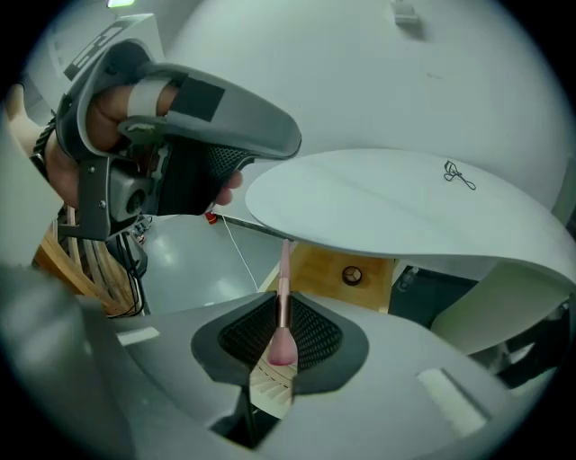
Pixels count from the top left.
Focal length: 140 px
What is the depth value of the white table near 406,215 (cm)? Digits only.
14.2
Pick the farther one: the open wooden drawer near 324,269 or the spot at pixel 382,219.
open wooden drawer near 324,269
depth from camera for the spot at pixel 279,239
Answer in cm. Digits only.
117.2
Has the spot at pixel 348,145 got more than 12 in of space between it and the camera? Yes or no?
Yes
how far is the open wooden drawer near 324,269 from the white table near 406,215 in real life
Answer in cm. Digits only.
25.3
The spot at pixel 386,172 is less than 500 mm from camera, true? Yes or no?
Yes
